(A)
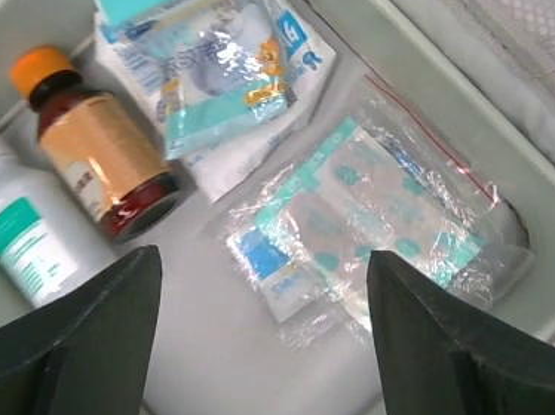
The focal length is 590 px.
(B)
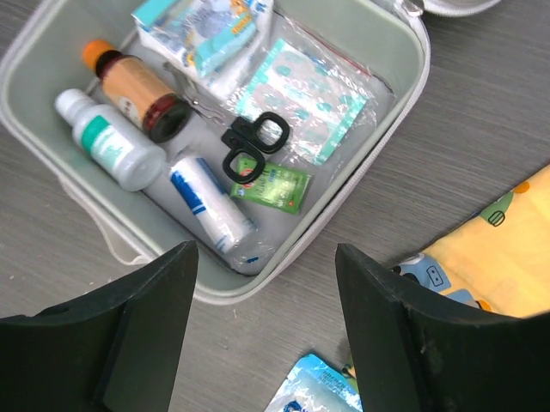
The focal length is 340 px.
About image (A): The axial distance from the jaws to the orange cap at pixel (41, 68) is 143 mm.
